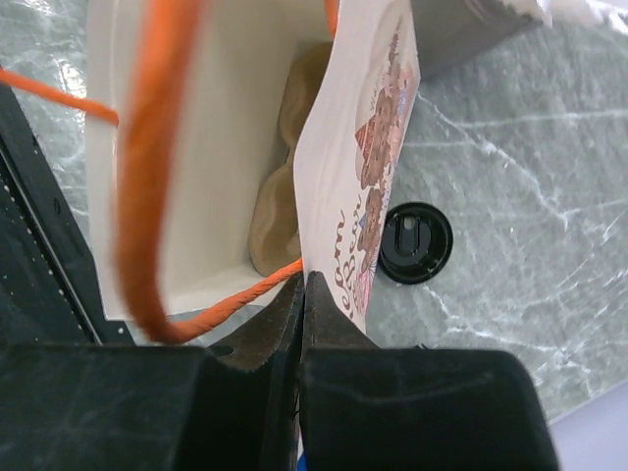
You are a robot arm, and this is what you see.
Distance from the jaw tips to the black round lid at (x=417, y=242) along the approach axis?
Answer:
approximately 18.6 centimetres
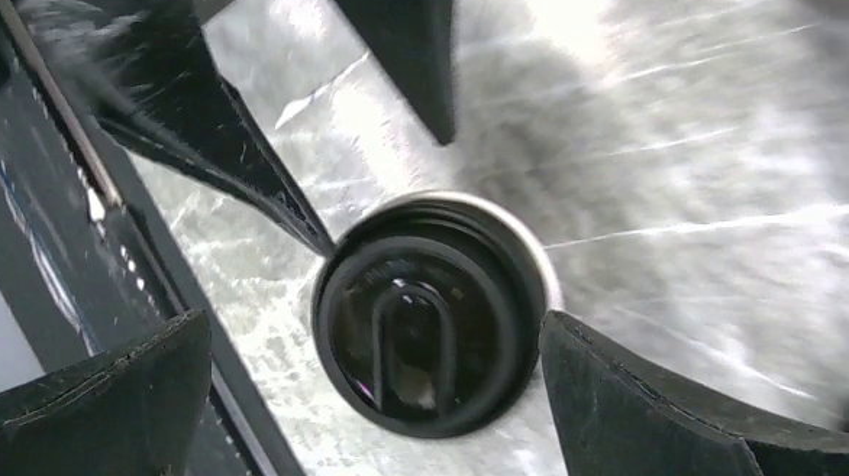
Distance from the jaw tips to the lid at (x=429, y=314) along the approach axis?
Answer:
approximately 2.7 centimetres
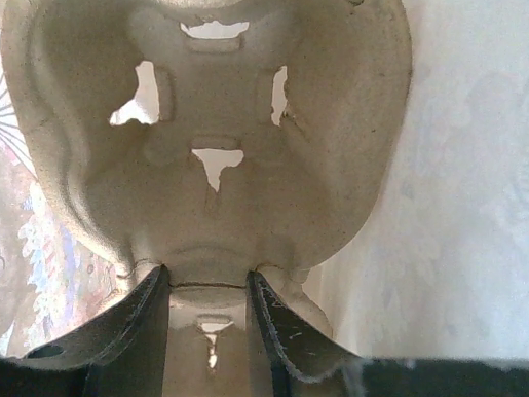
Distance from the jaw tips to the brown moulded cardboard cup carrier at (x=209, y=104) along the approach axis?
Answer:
approximately 4.7 centimetres
